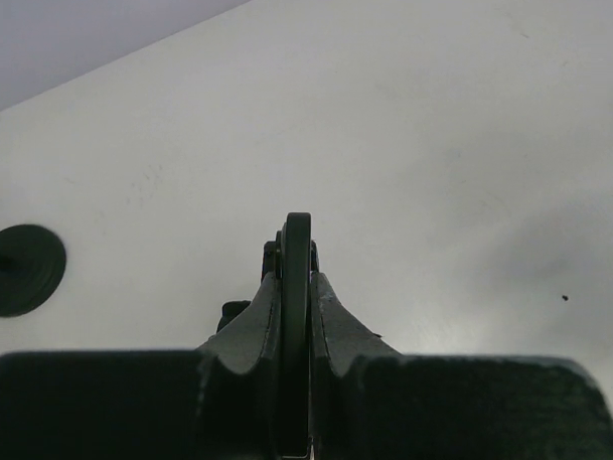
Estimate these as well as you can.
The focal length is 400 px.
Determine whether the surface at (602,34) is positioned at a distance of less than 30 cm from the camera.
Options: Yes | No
No
